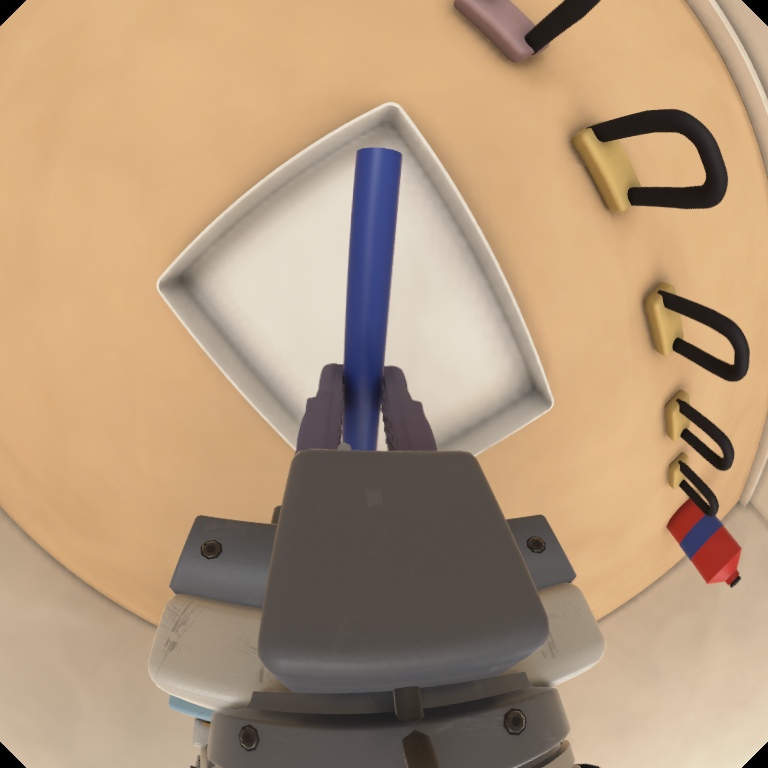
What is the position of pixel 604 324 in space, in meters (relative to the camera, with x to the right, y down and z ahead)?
(0.281, -0.076, 0.331)

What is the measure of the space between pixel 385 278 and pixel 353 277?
0.045 ft

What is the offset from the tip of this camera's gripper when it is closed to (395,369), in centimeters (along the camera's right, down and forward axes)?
(1.8, -0.5, -0.8)

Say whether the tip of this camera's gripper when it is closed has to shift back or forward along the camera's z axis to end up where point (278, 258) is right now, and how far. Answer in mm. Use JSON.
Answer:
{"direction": "forward", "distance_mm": 101}

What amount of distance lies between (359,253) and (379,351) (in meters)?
0.04

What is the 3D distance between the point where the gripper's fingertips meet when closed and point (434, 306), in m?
0.17

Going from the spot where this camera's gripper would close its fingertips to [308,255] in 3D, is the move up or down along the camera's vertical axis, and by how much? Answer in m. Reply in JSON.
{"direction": "up", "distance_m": 0.117}

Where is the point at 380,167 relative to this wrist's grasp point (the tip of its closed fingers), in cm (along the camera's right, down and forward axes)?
(1.0, -8.3, -6.3)

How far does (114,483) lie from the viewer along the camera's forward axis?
1.258 feet

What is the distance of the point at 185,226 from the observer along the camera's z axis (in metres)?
0.24

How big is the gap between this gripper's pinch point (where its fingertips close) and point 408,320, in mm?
157

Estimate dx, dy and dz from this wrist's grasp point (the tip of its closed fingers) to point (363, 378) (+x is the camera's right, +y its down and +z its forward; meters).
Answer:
(0.002, 0.000, -0.022)

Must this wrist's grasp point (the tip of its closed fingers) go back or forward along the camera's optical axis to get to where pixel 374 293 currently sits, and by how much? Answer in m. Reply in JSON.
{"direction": "back", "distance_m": 0.039}

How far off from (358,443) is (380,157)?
13.5cm

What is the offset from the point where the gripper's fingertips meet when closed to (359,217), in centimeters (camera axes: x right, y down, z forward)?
(0.2, -6.5, -5.2)

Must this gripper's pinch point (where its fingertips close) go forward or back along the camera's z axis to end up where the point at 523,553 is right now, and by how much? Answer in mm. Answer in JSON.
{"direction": "back", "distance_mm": 113}

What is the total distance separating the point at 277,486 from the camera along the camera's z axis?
1.305 feet

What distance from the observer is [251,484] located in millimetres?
394

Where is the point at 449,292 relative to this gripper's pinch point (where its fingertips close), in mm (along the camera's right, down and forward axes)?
(76, -88, 131)

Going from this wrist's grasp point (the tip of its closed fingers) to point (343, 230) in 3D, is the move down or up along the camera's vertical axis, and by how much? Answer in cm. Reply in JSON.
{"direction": "up", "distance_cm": 13.8}
